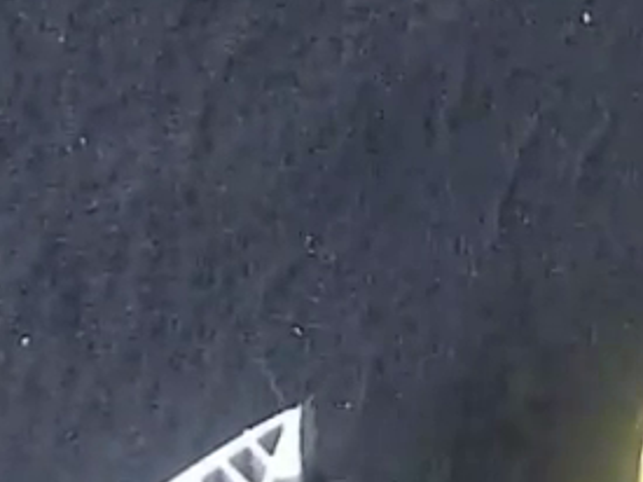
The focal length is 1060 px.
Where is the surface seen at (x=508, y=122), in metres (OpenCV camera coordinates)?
(0.029, -0.019, 0.167)

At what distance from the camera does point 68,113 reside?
172 mm

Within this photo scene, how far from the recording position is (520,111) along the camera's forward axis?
0.548 feet

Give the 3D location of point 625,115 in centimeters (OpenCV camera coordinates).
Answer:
(4.8, -2.0, 16.6)

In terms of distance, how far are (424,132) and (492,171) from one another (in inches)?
0.49

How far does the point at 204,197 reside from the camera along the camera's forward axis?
0.550ft

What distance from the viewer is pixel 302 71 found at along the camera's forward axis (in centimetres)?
17.1

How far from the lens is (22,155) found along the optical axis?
17.1cm

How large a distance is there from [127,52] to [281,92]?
0.025m

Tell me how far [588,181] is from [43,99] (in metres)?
0.086

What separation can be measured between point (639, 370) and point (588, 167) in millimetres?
33

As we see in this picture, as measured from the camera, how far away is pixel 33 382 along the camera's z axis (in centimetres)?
16.3

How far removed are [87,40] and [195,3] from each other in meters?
0.018

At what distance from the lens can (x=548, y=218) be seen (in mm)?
163

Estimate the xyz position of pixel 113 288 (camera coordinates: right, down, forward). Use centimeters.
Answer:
(-3.1, 0.7, 16.5)

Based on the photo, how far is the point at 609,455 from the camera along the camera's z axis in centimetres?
15.5

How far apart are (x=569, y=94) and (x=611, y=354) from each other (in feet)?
0.137

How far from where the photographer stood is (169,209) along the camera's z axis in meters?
0.168
